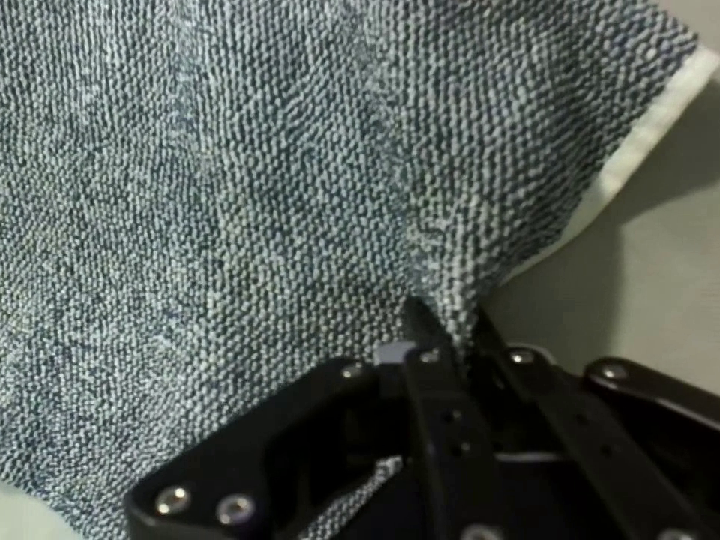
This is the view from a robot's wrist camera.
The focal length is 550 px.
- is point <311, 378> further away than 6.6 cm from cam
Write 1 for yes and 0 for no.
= 1
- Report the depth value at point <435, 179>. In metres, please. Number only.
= 0.167
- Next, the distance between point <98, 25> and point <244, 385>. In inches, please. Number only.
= 6.1
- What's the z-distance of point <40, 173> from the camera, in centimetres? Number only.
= 22.0
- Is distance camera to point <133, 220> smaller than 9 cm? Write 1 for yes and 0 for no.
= 0
